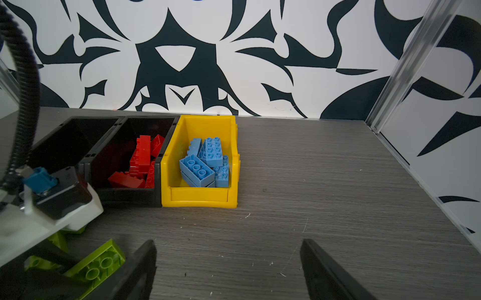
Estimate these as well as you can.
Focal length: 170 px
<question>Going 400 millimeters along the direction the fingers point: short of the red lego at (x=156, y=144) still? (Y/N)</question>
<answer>N</answer>
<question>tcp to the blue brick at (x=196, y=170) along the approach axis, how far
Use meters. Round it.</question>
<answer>about 0.18 meters</answer>
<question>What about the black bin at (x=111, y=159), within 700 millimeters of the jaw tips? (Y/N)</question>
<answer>Y</answer>
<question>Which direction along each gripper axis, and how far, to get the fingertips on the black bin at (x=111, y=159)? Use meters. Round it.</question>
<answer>0.21 meters left; 0.06 meters down; 0.21 meters forward</answer>
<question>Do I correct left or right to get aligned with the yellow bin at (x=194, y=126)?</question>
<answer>left</answer>
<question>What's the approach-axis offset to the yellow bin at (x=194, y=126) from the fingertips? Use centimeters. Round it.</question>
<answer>about 29 centimeters</answer>
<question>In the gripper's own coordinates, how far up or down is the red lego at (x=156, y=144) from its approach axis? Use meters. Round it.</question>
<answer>0.05 meters down</answer>
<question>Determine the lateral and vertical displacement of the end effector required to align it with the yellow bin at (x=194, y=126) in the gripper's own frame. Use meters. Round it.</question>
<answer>0.07 meters left; 0.03 meters down</answer>
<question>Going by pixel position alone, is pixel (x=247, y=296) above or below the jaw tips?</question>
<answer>below</answer>
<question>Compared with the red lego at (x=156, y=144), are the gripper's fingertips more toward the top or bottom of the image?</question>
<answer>bottom</answer>
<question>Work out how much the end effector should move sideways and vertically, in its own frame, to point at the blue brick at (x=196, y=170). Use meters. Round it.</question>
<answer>0.06 meters left; 0.07 meters down</answer>
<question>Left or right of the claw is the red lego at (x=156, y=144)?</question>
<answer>left</answer>
